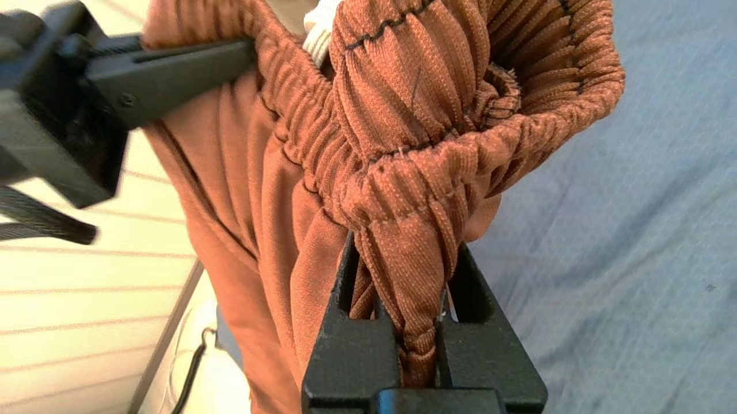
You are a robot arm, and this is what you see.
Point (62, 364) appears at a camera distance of 1.141 m.
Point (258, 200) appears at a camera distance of 0.157 m.
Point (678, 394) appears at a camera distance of 0.249 m.
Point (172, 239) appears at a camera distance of 1.209 m.
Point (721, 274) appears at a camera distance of 0.249 m.
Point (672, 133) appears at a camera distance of 0.270 m.
